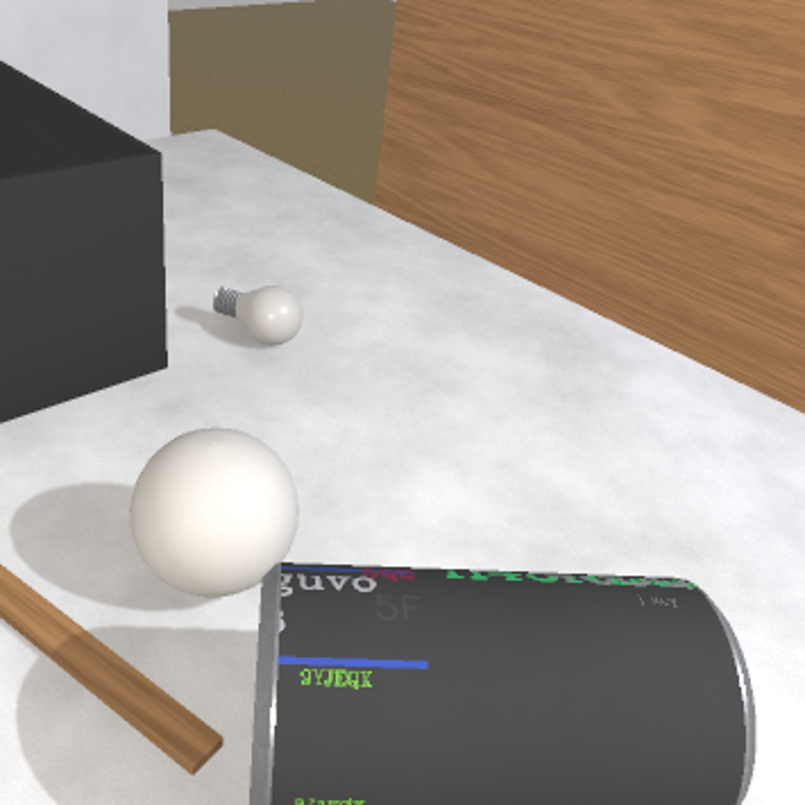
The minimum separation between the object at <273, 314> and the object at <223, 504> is 121 millimeters.
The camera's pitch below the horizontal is 34°.
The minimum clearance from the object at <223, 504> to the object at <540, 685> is 19 millimeters.
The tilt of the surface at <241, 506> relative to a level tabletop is 48°.
